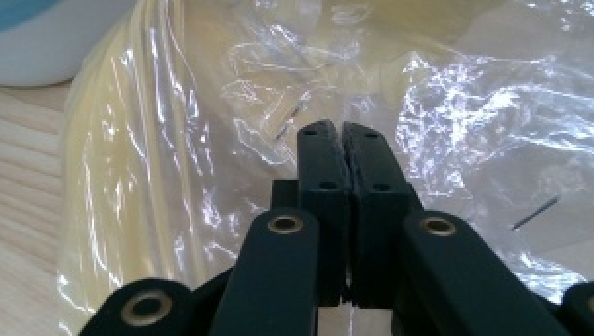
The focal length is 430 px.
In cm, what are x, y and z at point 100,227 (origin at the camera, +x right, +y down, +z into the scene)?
(-6.1, 1.8, 13.3)

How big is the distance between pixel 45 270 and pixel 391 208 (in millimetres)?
116

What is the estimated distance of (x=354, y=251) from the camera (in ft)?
0.270

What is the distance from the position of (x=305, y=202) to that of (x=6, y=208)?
0.127 m

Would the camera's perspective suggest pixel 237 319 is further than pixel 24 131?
No

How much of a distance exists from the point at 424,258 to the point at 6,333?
0.132 metres

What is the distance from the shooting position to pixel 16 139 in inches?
6.55

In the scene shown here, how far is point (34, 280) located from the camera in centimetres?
13.9

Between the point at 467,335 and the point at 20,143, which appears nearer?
the point at 467,335

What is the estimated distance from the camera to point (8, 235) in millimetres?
148

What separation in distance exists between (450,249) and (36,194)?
14.6 cm

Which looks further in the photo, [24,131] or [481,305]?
[24,131]

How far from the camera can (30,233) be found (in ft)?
0.484

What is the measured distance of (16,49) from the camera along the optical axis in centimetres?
15.4

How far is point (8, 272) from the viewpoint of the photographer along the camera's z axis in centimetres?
14.1

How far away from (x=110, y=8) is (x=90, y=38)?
0.014 meters

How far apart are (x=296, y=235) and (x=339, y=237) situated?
13mm

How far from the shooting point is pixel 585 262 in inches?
4.66

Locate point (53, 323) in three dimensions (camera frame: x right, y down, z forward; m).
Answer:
(-0.075, 0.047, 0.133)

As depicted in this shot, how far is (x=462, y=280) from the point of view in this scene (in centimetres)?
6.1

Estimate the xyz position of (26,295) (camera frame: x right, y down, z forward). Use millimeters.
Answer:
(-86, 40, 137)
